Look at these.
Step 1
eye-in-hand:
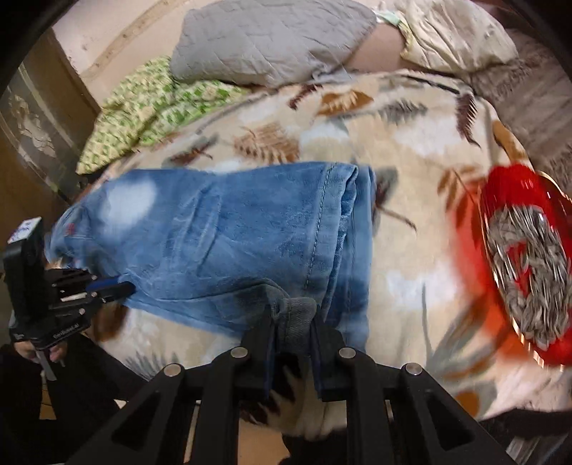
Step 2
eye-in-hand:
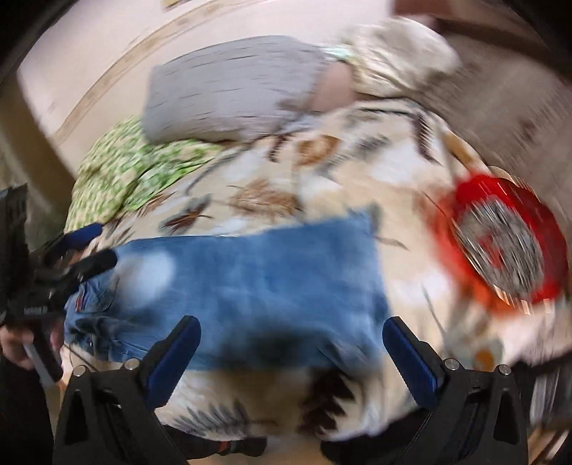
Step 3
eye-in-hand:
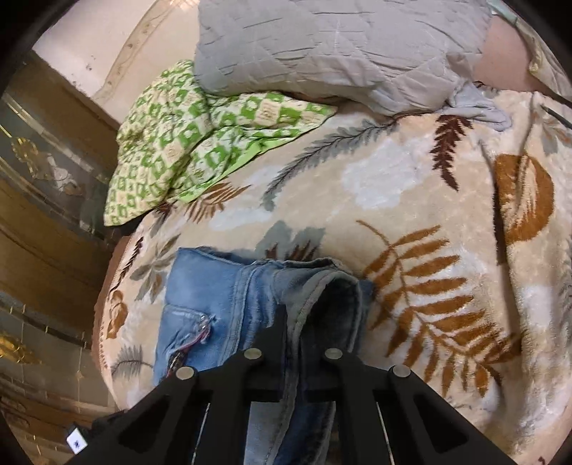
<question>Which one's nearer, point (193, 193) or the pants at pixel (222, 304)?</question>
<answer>pants at pixel (222, 304)</answer>
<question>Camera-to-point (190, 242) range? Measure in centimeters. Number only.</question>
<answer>33.5</answer>
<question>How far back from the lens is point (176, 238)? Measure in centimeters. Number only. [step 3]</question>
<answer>36.3</answer>
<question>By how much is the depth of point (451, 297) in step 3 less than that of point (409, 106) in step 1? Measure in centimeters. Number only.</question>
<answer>14.0</answer>
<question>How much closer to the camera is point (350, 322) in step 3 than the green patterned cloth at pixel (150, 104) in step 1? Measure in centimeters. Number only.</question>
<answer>30.9</answer>
